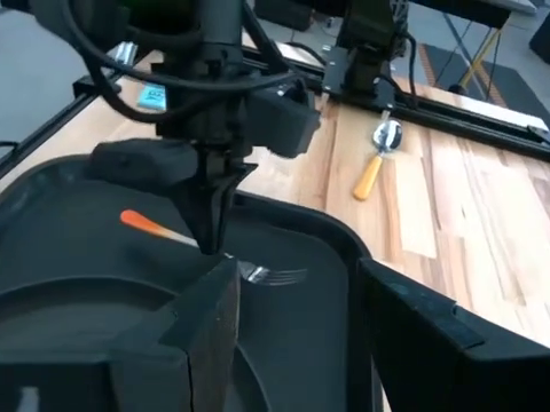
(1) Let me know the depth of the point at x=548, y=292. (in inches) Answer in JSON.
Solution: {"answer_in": 16.5}
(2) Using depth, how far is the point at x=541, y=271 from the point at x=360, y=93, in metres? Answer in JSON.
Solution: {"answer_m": 0.368}
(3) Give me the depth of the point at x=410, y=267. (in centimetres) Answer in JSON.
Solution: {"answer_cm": 40.1}
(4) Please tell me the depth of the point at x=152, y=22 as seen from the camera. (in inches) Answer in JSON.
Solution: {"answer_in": 8.9}
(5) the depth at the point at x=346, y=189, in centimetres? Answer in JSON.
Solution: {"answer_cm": 47.2}
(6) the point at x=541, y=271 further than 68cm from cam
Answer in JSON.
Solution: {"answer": false}
